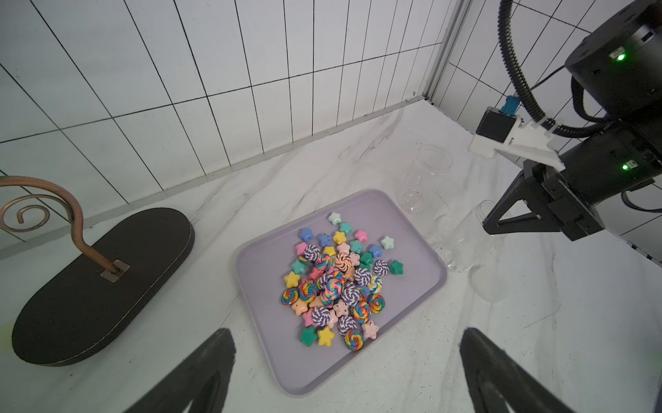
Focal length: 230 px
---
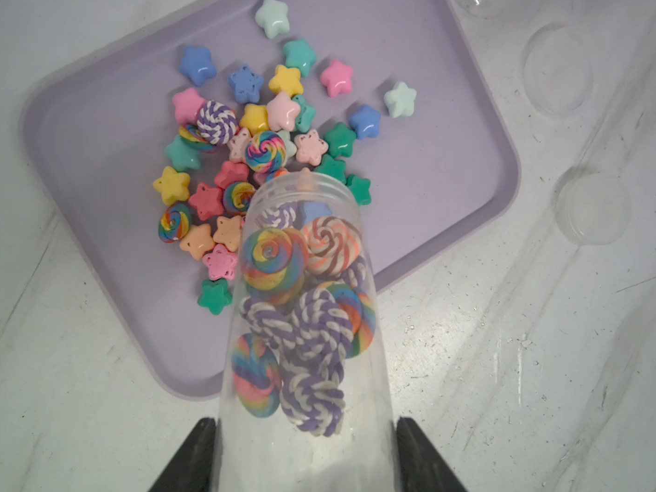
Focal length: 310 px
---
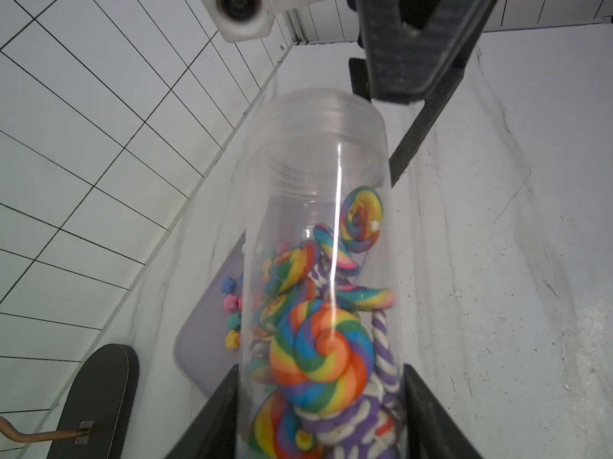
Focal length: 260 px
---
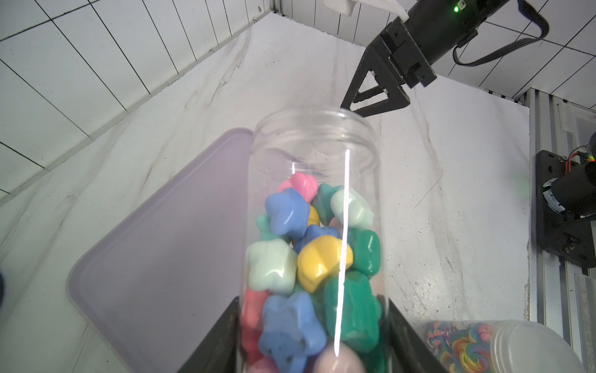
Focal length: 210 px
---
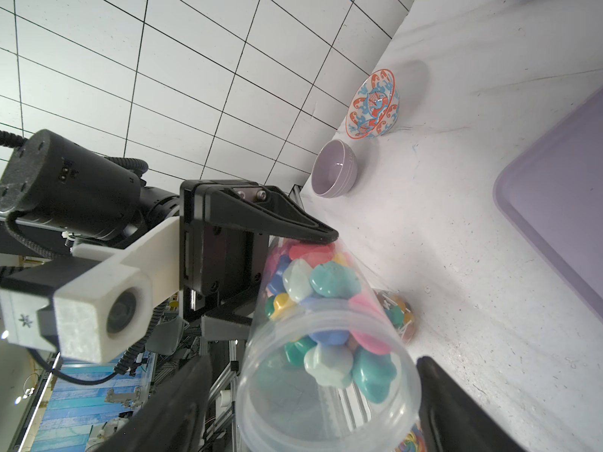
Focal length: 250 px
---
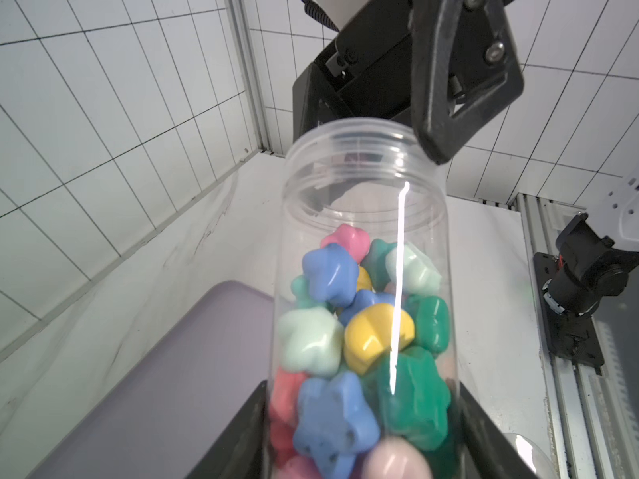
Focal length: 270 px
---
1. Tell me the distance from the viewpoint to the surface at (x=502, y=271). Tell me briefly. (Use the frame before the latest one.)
The camera is 276 millimeters from the surface at (x=502, y=271).
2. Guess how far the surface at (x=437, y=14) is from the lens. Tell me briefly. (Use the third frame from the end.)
Approximately 191 millimeters.
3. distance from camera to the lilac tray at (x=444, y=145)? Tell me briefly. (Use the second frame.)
252 millimeters or so.
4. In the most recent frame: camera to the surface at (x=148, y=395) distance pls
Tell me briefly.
The surface at (x=148, y=395) sits about 354 millimeters away.
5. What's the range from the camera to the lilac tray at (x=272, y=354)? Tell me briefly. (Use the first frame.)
299 millimeters from the camera.
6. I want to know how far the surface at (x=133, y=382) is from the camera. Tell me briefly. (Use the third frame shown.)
It's 382 millimeters away.
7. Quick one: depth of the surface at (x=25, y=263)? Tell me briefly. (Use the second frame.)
About 185 millimeters from the camera.
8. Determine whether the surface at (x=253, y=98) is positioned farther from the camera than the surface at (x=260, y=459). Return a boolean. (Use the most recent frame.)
true
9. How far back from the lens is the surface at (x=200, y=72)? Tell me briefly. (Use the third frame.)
Roughly 531 millimeters.
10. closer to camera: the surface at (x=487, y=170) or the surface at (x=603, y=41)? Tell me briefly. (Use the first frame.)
The nearer one is the surface at (x=603, y=41).
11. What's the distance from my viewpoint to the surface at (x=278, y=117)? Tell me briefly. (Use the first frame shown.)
About 499 millimeters.
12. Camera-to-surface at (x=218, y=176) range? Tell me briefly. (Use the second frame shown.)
Approximately 197 millimeters.
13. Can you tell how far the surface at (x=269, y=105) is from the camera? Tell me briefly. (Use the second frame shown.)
It's roughly 204 millimeters from the lens.
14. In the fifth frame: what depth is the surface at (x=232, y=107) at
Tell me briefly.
The depth is 594 millimeters.
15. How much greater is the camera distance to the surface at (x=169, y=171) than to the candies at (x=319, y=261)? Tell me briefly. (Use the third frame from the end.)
Just about 261 millimeters.
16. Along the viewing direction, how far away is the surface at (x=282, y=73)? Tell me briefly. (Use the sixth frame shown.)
The depth is 696 millimeters.
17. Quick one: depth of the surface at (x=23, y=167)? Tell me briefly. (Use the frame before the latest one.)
Somewhere near 165 millimeters.
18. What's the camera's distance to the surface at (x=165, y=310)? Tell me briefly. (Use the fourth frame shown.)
It's about 240 millimeters away.
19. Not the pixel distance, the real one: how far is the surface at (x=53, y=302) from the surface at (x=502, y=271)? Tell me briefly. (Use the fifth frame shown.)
369 millimeters
